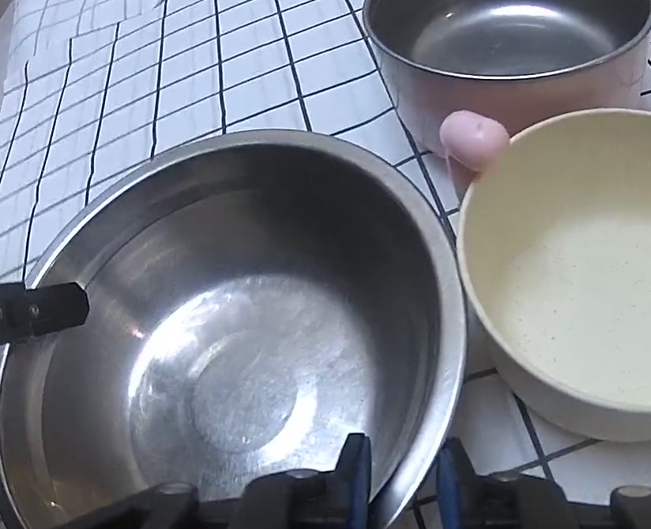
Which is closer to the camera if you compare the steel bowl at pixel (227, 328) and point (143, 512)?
Point (143, 512)

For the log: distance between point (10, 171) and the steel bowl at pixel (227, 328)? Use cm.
Roughly 28.3 cm

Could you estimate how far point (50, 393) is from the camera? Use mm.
Roughly 219 mm

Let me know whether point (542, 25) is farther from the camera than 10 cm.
Yep

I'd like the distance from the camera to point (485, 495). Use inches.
Roughly 3.7 in

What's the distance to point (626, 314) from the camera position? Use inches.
Roughly 7.8 in

